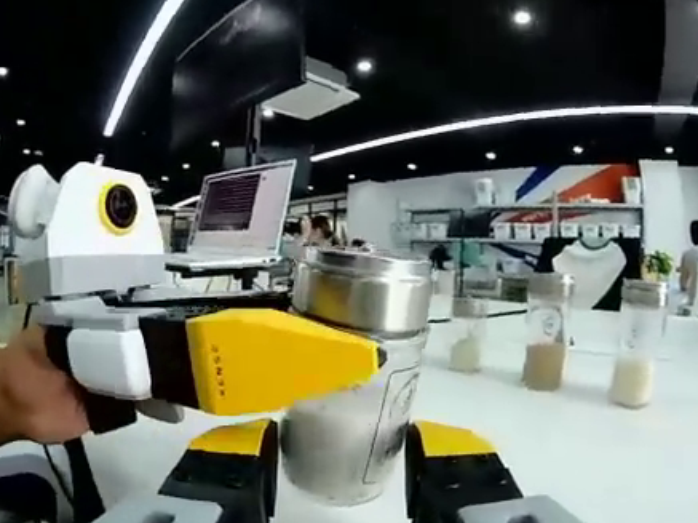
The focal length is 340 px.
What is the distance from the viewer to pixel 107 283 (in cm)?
12.4

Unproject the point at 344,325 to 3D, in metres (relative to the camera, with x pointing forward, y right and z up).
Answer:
(0.089, -0.001, -0.017)

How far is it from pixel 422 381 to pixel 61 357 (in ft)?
1.09

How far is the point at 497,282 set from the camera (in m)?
3.96

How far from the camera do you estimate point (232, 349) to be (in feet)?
0.25

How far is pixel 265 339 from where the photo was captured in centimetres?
7.8

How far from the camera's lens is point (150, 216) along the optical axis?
0.516 ft

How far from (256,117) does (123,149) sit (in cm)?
544.8

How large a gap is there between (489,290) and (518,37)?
2961 millimetres

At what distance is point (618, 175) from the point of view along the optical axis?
12.203ft

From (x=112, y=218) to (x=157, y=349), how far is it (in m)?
0.09

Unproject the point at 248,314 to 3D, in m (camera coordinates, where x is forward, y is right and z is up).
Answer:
(0.083, -0.026, -0.013)

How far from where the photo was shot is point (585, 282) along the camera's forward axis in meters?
0.99

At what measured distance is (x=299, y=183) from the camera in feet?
6.48

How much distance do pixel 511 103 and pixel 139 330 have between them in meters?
4.59

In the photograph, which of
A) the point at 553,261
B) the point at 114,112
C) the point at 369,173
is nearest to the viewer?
the point at 553,261

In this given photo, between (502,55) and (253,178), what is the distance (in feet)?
10.44

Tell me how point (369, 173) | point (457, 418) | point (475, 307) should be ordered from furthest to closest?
1. point (369, 173)
2. point (475, 307)
3. point (457, 418)

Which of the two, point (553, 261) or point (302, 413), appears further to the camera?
point (553, 261)

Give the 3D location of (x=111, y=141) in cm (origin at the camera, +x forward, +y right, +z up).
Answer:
(427.5, -386.4, 200.0)

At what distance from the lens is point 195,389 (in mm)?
79

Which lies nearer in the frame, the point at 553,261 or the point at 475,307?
the point at 475,307

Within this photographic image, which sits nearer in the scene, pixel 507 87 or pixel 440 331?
pixel 440 331
